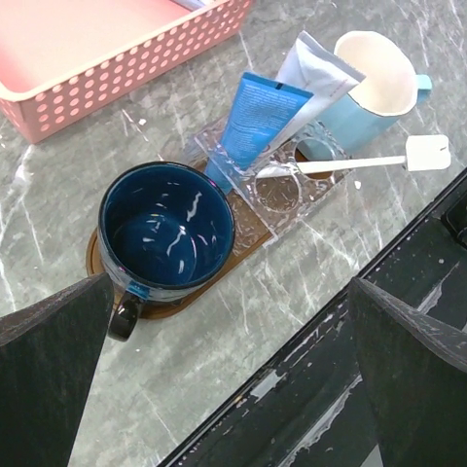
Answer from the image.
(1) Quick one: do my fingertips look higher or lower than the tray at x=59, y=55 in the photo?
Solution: Lower.
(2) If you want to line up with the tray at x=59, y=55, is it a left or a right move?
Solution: Left.
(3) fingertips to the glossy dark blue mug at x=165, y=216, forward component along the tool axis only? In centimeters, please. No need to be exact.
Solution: 15cm.
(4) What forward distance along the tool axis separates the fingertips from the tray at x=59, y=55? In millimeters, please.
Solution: 309mm.
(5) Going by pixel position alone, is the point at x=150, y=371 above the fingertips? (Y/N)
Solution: N.
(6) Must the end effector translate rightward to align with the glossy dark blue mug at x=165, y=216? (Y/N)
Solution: N.
